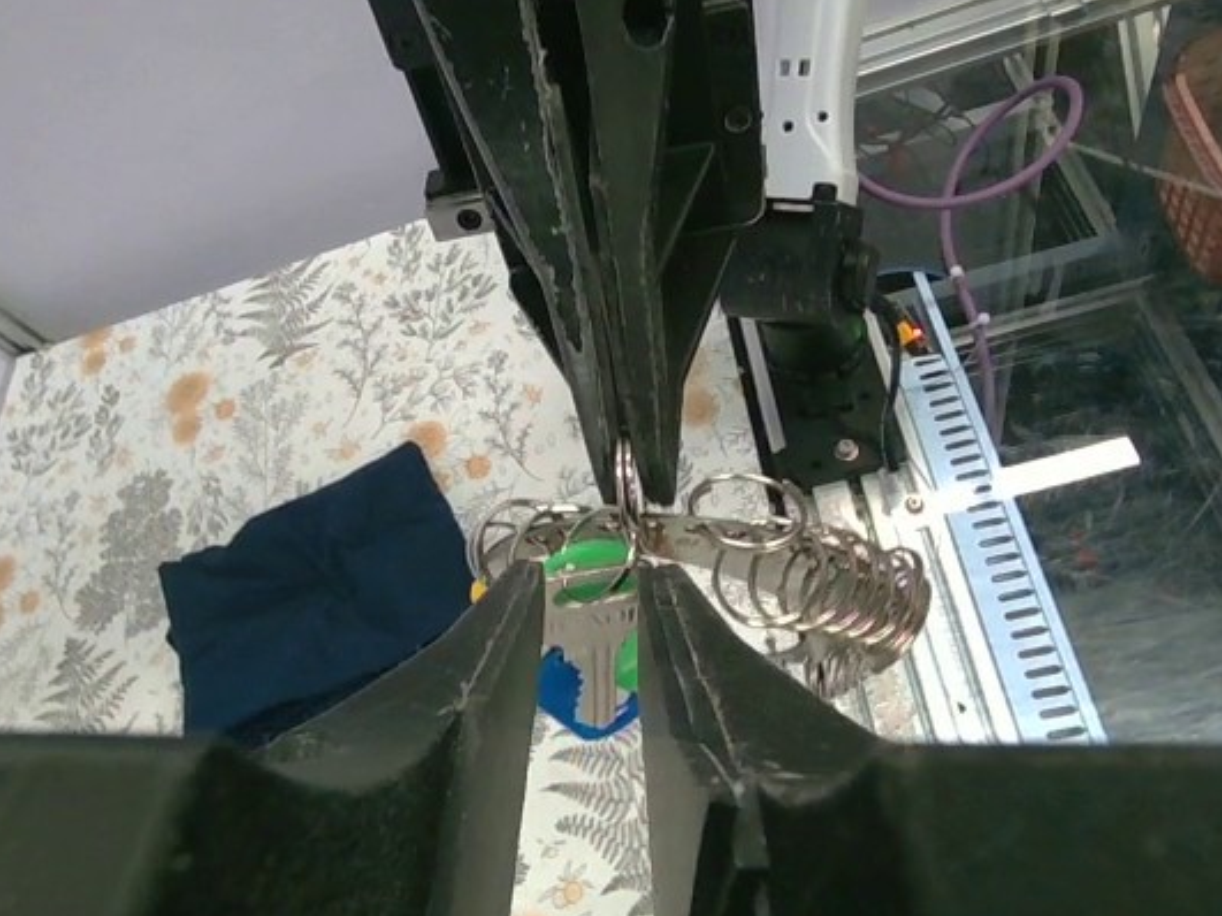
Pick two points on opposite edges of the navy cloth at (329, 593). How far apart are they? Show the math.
Physical span ≈ 21.3 cm
Opposite edges: (183, 669), (459, 527)
Span in pixels = sqrt((459 - 183)^2 + (669 - 527)^2) = 310 px
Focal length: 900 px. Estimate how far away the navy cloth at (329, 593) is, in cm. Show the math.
Depth = focal length * physical span / span in pixels = 900 * 21.3 / 310 = 61.8 cm
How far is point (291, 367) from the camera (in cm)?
76.9
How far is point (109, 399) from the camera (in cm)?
82.5
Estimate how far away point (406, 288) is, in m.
0.771
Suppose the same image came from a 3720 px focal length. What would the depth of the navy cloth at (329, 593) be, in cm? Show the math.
Depth = focal length * physical span / span in pixels = 3720 * 21.3 / 310 = 255.6 cm
